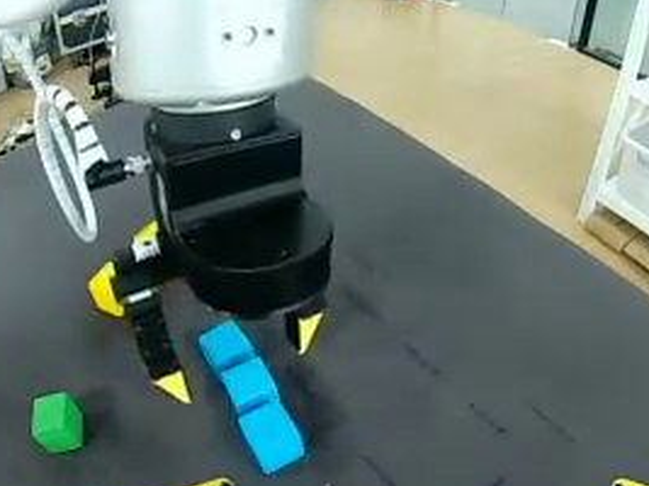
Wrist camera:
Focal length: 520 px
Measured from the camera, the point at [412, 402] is 13.5 inches away.
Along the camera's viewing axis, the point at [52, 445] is 12.5 inches out.
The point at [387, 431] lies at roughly 12.9 inches from the camera.
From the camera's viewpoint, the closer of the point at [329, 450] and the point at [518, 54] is the point at [329, 450].
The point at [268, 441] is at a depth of 11.8 inches.
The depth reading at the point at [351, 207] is 20.6 inches.
